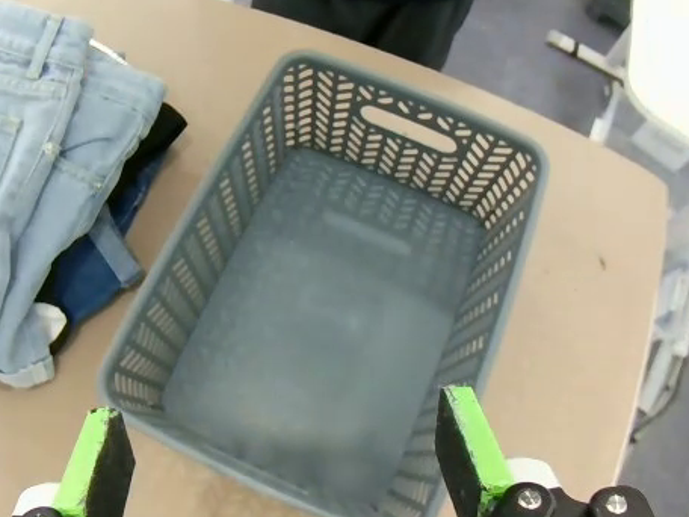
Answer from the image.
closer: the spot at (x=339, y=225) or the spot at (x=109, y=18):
spot at (x=339, y=225)
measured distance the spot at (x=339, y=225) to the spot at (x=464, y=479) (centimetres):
38.8
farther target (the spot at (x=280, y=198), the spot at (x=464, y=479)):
spot at (x=280, y=198)
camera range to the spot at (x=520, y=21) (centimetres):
186.8
